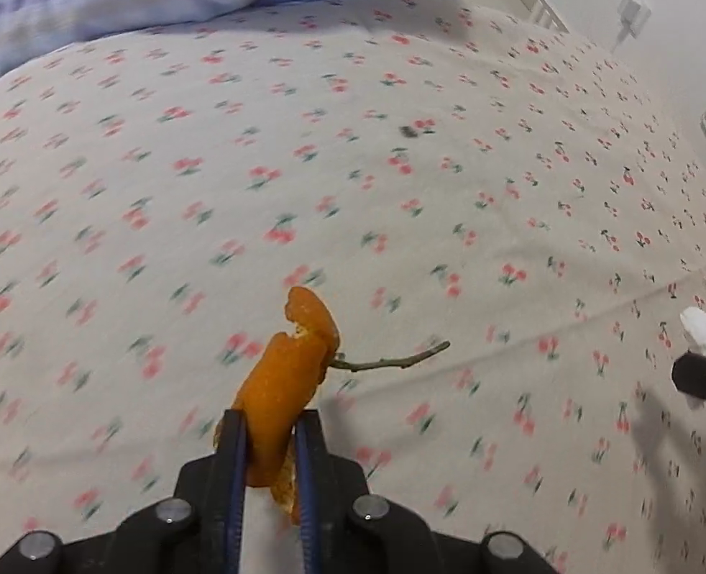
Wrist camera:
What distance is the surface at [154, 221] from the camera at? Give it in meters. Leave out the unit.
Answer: 0.211
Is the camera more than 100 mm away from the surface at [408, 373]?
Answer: yes
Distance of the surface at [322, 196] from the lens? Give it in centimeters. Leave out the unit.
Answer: 23.7
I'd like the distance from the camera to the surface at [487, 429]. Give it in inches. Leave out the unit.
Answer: 7.7
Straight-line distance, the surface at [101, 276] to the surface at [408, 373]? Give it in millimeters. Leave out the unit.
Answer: 156
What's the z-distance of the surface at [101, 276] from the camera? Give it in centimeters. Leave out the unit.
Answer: 19.2
